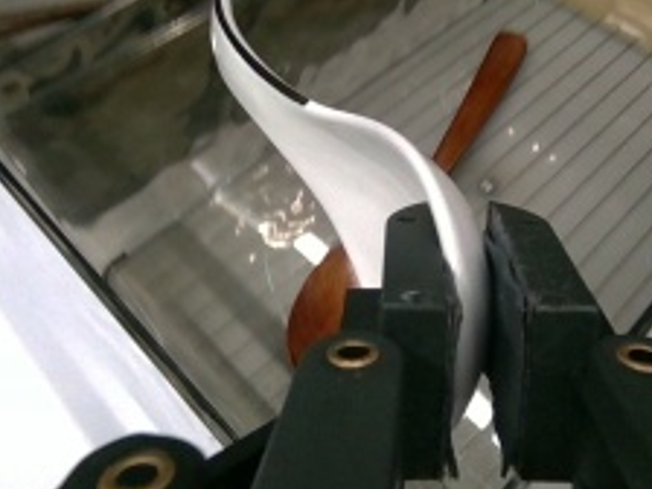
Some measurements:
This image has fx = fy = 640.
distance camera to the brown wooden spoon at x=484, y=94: 25.6 cm
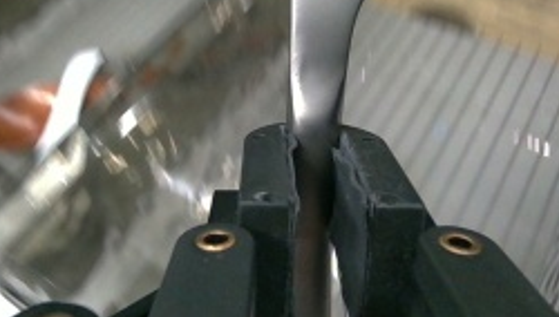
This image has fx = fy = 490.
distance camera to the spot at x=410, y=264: 7.5 cm
